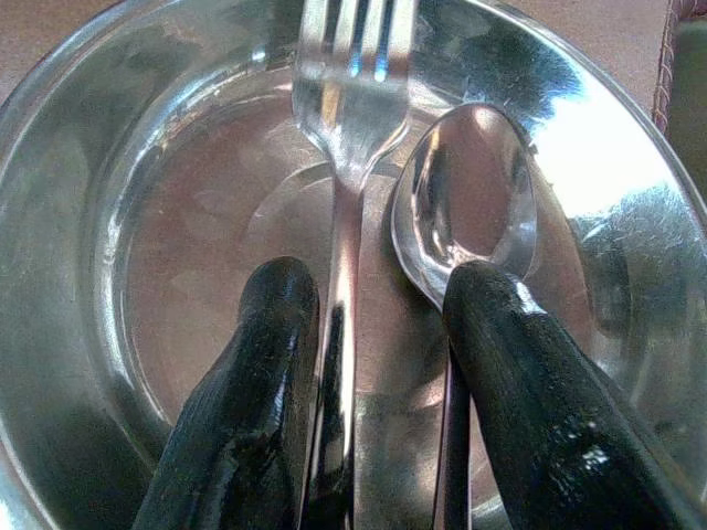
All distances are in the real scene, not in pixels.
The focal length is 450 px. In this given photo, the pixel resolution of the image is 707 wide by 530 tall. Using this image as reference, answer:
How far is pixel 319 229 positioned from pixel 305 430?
58mm

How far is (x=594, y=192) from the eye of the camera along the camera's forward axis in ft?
0.471

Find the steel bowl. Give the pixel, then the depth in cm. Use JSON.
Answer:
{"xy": [65, 166], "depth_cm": 9.9}

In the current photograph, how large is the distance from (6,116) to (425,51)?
0.364 ft

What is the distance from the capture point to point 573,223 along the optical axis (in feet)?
0.483

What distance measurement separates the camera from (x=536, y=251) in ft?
0.471

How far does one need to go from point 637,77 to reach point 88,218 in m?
0.245

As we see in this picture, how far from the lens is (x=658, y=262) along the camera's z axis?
0.133m

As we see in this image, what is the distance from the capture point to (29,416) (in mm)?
76

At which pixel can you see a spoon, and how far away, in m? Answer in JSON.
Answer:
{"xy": [464, 198], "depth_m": 0.128}

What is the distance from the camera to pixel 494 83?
139 millimetres

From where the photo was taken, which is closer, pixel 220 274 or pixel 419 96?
pixel 220 274

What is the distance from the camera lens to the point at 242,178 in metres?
0.125

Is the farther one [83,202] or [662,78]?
[662,78]

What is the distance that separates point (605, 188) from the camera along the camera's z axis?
0.142 m

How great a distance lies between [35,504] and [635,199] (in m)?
0.164

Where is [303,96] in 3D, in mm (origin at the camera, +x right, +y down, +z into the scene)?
(-14, -44, 114)

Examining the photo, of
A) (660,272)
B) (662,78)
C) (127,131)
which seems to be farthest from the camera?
(662,78)

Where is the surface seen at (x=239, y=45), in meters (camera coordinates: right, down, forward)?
(-0.033, -0.063, 0.126)

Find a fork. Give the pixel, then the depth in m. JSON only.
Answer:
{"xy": [348, 133], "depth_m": 0.112}
